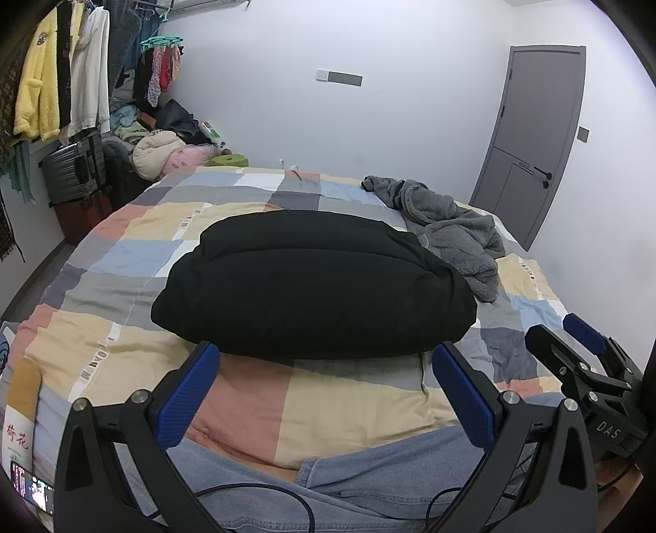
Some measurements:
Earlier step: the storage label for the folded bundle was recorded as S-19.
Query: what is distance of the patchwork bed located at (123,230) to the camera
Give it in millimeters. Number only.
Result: 604
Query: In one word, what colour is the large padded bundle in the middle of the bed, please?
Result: Black
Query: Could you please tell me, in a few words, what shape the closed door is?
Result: A tall rectangle
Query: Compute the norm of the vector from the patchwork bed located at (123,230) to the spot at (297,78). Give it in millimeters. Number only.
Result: 1603
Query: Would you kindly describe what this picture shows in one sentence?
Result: A bedroom is seen from above someone's denim-clad legs, with gripper jaws in the foreground, a bundle resting on a patchwork bedspread, clothes and luggage to the left, and a door at the back.
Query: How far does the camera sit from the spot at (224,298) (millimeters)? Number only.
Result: 310
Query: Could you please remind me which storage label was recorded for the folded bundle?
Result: The storage label recorded for the folded bundle was S-19.
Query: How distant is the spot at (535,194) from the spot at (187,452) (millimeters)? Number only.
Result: 1977
